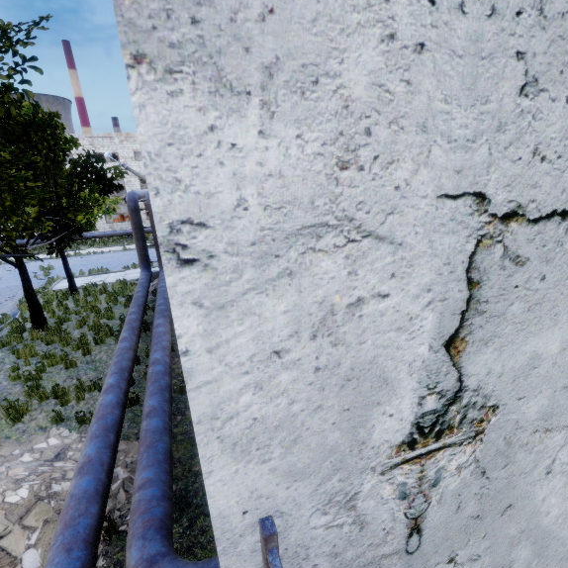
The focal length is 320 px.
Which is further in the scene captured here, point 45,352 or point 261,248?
point 45,352

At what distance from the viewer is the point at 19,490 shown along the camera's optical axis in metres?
5.19

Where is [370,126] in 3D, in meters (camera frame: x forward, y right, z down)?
(1.15, 0.31, -0.56)

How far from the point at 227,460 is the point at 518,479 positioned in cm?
222

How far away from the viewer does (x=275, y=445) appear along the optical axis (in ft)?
4.65

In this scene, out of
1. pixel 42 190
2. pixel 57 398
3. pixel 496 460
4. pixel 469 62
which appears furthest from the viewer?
pixel 42 190

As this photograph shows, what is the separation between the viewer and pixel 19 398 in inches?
322

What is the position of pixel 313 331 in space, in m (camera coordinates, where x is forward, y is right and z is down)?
(1.31, 0.12, 0.20)

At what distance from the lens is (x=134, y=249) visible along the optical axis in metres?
30.5

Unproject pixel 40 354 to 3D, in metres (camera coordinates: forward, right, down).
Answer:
(11.37, -8.79, 2.57)

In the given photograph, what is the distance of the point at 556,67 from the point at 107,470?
22.3 ft

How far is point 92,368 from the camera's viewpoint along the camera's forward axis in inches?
407

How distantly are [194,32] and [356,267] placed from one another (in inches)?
36.4

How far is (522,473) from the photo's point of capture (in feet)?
7.31

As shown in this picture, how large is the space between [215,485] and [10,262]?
49.4 feet

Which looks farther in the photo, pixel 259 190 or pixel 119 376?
pixel 119 376

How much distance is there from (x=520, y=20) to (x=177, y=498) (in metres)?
7.35

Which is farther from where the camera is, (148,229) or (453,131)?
(148,229)

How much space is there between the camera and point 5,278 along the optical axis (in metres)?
22.6

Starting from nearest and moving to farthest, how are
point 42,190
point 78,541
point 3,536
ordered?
1. point 78,541
2. point 3,536
3. point 42,190

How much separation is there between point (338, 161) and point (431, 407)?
1.38m

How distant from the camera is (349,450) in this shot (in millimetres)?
1583

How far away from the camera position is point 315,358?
1354mm
